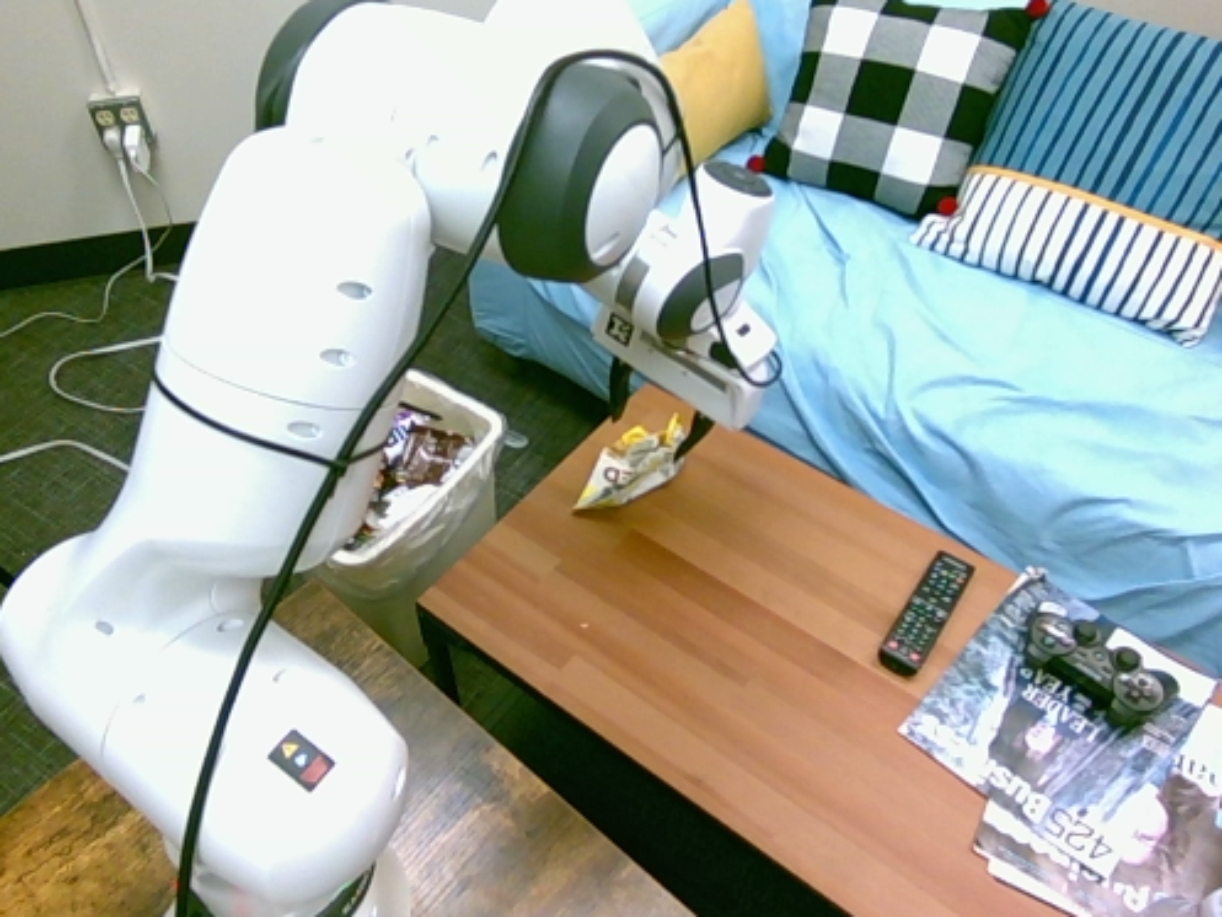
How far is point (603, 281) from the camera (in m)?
0.841
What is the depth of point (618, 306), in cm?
84.9
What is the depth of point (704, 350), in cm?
93.8
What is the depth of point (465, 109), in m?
0.434
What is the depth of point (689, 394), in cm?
100.2
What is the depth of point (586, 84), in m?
0.430
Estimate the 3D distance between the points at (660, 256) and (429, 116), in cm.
39.9
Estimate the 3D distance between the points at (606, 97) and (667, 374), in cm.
59.4
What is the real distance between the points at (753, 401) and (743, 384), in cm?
3.3
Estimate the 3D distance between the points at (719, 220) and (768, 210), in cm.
5.8
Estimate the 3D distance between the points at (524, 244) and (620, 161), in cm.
5.8
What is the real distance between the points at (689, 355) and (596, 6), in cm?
50.1
